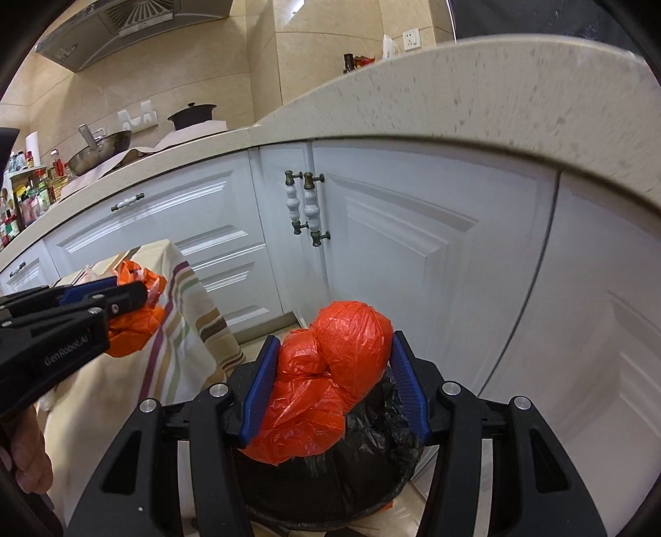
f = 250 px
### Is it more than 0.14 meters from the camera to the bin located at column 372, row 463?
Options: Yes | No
Yes

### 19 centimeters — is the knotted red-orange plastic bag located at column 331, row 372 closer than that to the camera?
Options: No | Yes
Yes

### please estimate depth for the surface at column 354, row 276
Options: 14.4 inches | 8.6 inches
14.4 inches

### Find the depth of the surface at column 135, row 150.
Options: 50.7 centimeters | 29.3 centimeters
50.7 centimeters

